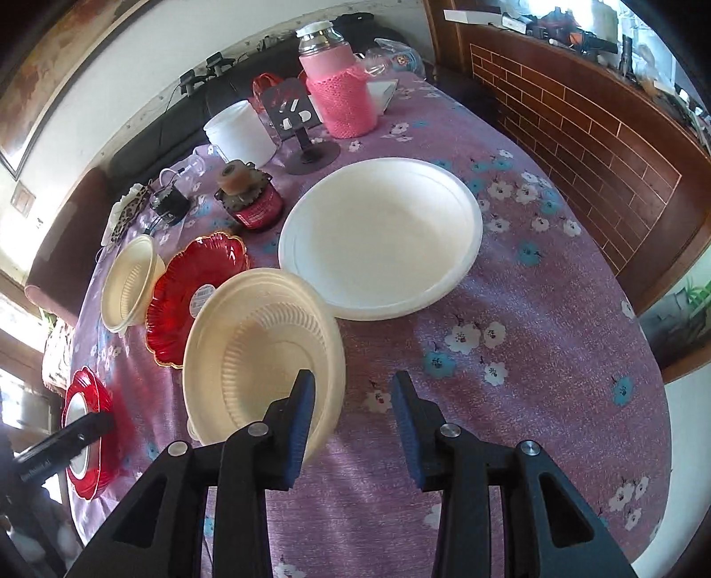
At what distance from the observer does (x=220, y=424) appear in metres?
0.19

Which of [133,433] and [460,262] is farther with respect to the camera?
[133,433]

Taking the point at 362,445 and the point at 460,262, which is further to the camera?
the point at 362,445

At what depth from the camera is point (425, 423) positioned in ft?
0.27

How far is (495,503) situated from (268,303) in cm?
22.4

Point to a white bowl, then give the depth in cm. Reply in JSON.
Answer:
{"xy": [382, 236], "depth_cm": 24.0}

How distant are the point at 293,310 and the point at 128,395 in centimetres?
28.4

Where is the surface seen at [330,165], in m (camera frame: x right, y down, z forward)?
(-0.027, -0.186, 0.325)

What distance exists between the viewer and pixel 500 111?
0.75m

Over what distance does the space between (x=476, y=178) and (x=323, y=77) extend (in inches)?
8.91

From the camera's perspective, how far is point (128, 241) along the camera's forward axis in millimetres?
447

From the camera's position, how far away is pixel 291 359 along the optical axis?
211mm

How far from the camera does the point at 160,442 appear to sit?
0.706 ft

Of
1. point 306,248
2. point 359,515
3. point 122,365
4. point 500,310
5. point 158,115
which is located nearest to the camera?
point 359,515

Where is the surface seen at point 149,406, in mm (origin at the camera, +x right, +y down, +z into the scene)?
(-237, 117, 240)

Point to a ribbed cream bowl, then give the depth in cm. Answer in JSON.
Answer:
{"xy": [262, 356], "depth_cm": 22.0}

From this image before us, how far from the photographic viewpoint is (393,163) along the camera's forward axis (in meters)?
0.22

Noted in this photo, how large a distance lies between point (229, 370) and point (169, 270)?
18.0 centimetres

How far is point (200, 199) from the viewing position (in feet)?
1.25
